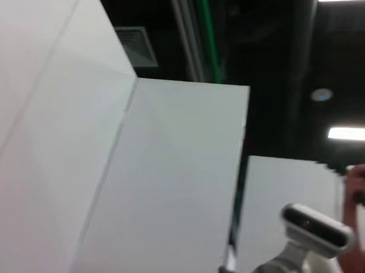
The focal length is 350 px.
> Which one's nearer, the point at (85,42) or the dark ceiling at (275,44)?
The point at (85,42).
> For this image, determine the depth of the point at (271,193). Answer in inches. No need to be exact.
56 inches.
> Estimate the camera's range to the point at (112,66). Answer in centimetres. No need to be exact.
107 centimetres.
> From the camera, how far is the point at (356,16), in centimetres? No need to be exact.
259 centimetres.
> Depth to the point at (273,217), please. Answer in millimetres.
1370 millimetres.
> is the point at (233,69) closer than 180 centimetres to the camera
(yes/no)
No.
